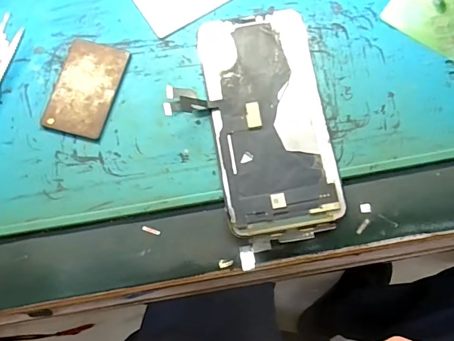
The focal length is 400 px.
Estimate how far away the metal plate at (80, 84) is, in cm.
24.3
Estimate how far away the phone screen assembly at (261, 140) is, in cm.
23.6
